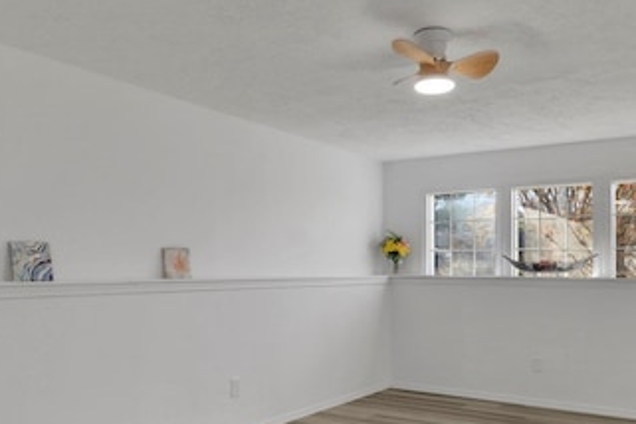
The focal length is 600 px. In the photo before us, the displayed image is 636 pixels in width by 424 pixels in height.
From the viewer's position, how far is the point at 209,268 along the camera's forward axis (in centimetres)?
448

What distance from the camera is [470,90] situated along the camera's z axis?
155 inches

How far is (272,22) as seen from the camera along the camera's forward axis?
296 centimetres

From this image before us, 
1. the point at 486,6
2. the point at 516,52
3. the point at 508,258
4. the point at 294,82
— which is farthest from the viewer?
the point at 508,258

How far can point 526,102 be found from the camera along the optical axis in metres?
4.14

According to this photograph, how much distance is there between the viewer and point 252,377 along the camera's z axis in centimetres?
458

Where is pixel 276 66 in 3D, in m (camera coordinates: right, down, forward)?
(-0.22, -0.83, 3.57)

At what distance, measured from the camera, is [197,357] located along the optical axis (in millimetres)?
4172

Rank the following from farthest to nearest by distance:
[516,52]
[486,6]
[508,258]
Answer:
1. [508,258]
2. [516,52]
3. [486,6]

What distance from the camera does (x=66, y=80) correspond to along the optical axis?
369 cm

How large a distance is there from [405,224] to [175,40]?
3730 millimetres

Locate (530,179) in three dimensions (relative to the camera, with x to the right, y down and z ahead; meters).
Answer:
(2.02, -0.30, 5.62)

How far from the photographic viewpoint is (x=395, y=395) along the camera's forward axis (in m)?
5.77

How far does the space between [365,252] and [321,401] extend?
5.45ft

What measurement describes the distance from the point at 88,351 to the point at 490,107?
3.09 m

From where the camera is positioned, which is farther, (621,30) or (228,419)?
(228,419)

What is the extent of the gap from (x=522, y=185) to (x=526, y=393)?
6.41ft

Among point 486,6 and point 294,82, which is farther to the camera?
point 294,82

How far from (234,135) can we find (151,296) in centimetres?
148

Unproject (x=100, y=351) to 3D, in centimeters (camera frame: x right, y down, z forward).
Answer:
(-126, 83, 360)

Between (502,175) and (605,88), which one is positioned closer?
(605,88)

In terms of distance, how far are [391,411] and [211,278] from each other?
6.62 ft

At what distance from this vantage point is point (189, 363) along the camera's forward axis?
4.11 metres
